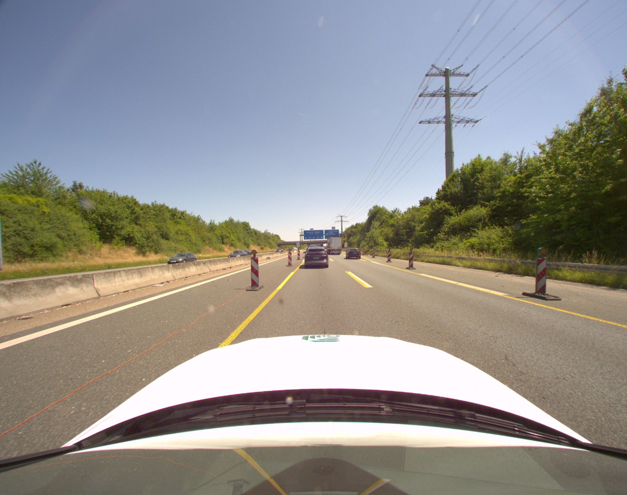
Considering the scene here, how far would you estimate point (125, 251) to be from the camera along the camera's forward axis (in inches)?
1440

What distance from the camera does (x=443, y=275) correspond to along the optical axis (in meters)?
12.6

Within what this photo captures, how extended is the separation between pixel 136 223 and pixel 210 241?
85.0 ft

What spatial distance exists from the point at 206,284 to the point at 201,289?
1379 mm

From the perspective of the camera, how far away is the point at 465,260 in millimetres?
18160

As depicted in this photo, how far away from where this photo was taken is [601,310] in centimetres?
556

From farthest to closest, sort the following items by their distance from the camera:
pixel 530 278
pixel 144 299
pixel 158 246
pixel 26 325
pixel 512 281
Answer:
1. pixel 158 246
2. pixel 530 278
3. pixel 512 281
4. pixel 144 299
5. pixel 26 325

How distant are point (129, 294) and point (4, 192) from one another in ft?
132

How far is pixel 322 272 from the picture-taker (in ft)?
46.3

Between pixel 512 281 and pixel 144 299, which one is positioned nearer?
pixel 144 299

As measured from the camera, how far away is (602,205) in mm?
12022

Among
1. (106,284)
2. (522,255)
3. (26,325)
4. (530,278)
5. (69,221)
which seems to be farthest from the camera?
(69,221)

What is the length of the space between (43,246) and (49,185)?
607 inches

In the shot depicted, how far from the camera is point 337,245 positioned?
164 ft

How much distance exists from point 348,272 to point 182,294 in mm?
9148

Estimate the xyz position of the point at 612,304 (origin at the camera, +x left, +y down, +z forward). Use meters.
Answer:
(-7.60, 1.49, 6.05)

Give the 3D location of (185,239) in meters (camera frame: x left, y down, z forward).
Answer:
(31.10, -1.45, 55.20)

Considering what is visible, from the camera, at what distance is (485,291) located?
26.2ft

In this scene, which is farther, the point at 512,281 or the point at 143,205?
the point at 143,205

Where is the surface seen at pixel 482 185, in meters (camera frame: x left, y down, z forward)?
(-19.95, -7.25, 28.34)

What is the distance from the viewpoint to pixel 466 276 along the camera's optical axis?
12.2 metres

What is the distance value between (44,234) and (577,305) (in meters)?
40.0

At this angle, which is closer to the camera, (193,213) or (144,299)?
(144,299)
